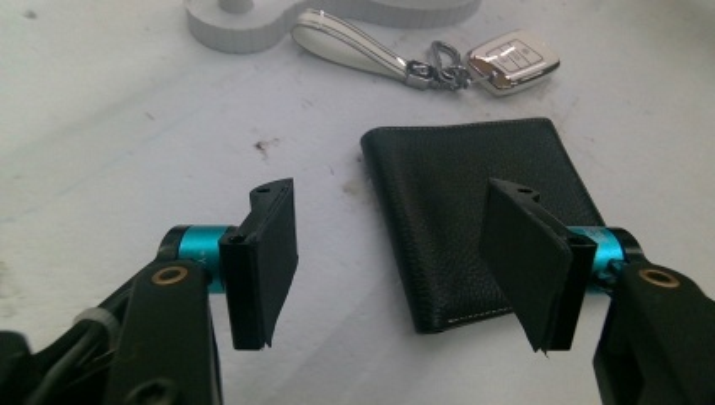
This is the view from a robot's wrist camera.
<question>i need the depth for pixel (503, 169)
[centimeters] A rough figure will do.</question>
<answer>19cm</answer>
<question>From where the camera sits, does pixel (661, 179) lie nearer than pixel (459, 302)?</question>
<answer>no</answer>
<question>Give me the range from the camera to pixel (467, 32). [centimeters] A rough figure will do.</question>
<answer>27cm</answer>
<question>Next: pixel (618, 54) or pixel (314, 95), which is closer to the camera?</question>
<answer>pixel (314, 95)</answer>
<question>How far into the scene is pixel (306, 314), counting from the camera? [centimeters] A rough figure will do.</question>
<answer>15cm</answer>
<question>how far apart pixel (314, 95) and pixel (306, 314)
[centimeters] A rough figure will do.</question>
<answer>13cm</answer>
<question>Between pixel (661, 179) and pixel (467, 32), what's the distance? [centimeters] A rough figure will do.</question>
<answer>16cm</answer>
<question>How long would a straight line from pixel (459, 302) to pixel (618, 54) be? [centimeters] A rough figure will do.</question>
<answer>28cm</answer>
